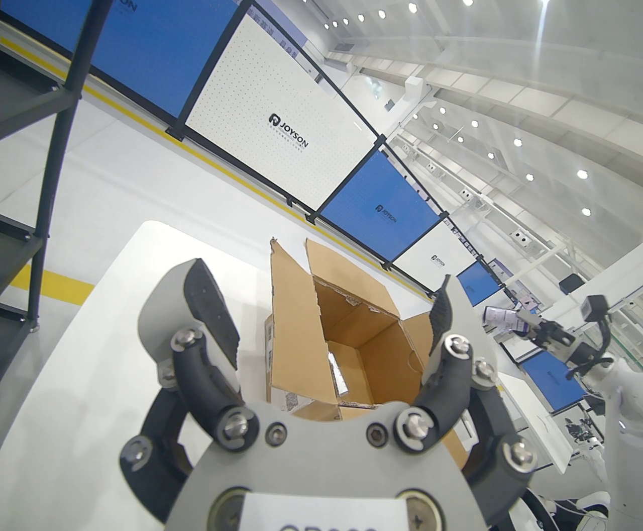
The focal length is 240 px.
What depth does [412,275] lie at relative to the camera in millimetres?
3749

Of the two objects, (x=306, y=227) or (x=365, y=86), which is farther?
(x=365, y=86)

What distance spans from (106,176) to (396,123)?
7669 millimetres

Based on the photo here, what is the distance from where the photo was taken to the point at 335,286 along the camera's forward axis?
507 millimetres

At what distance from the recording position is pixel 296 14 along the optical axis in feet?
23.500

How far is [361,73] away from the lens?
7.796 metres

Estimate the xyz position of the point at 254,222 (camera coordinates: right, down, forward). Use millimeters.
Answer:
(-583, -361, 1945)

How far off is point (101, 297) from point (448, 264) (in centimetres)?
403.0

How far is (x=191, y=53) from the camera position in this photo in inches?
64.63

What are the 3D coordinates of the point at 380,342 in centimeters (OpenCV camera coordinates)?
(14.6, 20.5, 64.2)

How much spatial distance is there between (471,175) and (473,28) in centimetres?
365.0

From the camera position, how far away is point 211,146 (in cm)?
210.5

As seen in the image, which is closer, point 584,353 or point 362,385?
point 584,353

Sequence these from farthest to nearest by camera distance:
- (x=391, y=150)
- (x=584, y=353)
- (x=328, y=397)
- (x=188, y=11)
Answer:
(x=391, y=150) → (x=188, y=11) → (x=584, y=353) → (x=328, y=397)

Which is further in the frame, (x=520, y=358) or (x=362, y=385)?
(x=520, y=358)

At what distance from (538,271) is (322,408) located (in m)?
7.853

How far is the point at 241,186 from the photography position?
217.6cm

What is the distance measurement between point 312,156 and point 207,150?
96.4 centimetres

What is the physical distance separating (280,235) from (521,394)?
210.6 cm

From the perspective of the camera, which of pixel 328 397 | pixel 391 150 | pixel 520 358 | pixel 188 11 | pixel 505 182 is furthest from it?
pixel 505 182

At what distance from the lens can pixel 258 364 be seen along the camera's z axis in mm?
448

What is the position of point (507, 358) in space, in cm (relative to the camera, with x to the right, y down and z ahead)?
(409.2, 210.1, 524.9)

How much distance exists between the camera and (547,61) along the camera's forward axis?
160.67 inches
